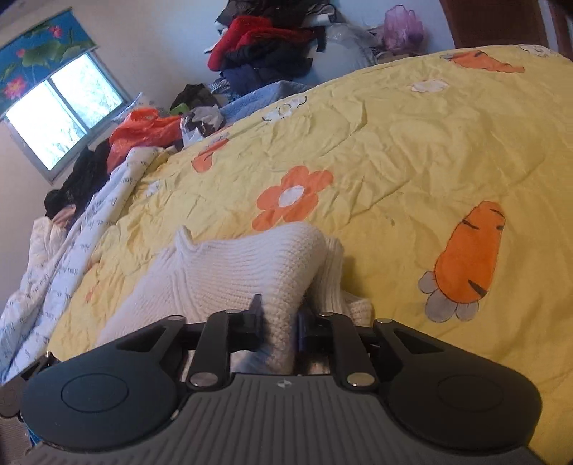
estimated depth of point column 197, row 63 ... 2.035 metres.
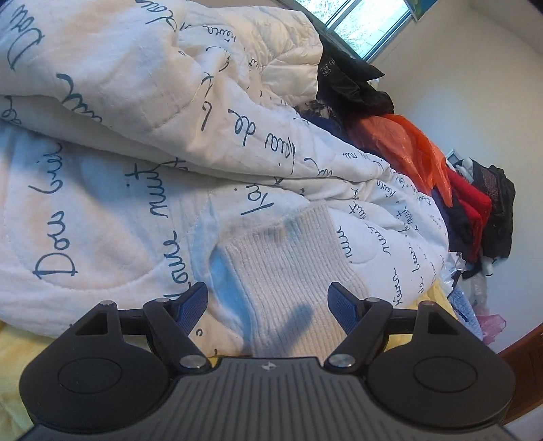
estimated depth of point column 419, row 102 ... 1.863 metres.
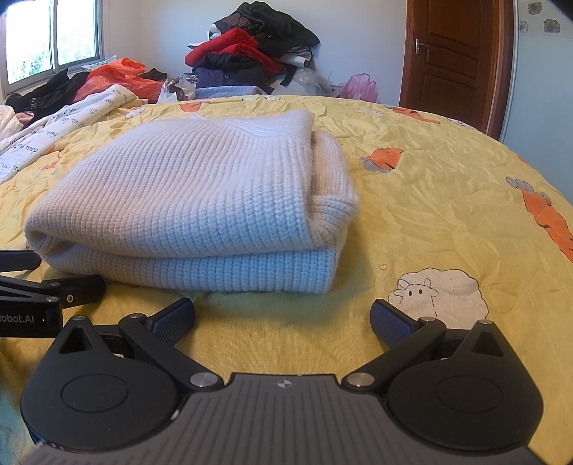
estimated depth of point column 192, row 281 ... 0.141 metres.
